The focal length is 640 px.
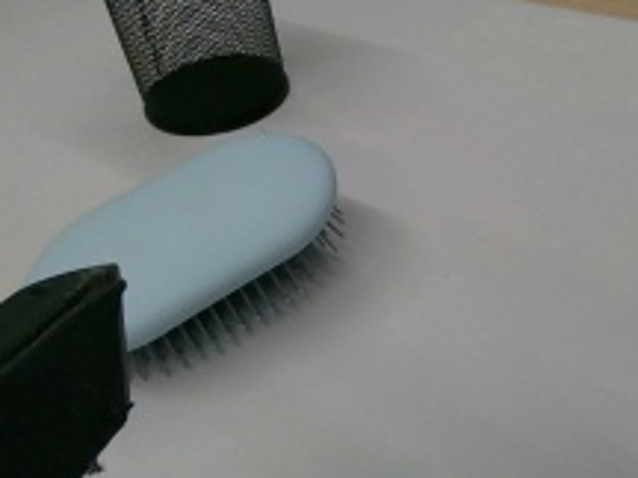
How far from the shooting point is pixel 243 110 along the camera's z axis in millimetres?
346

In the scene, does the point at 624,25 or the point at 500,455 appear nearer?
the point at 500,455

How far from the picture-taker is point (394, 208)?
27.8cm

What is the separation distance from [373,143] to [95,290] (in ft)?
0.808

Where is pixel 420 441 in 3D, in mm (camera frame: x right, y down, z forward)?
(32, 62, 195)

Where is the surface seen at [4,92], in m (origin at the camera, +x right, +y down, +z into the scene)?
(-0.198, -0.093, 0.422)

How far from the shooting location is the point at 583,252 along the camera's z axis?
239mm

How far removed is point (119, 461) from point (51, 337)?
6.03 inches

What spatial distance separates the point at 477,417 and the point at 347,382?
0.045 meters

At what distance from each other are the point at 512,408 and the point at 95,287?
151 millimetres

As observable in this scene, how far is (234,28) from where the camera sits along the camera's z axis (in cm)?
32.1

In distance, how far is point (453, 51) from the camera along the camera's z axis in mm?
376

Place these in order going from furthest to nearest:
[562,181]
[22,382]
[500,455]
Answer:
[562,181]
[500,455]
[22,382]

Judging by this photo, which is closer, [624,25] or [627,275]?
[627,275]

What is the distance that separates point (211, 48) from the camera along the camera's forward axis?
12.66 inches

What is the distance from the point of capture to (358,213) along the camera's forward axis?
27.9cm

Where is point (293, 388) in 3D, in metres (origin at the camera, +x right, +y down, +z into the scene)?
(-0.008, 0.050, 0.219)

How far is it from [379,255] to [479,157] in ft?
0.249

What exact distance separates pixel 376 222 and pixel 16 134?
23.1 centimetres

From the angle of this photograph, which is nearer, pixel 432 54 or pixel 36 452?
pixel 36 452

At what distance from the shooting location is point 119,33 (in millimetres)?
328

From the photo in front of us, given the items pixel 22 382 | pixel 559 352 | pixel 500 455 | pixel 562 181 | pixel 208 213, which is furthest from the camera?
pixel 562 181

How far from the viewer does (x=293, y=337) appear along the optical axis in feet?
0.771
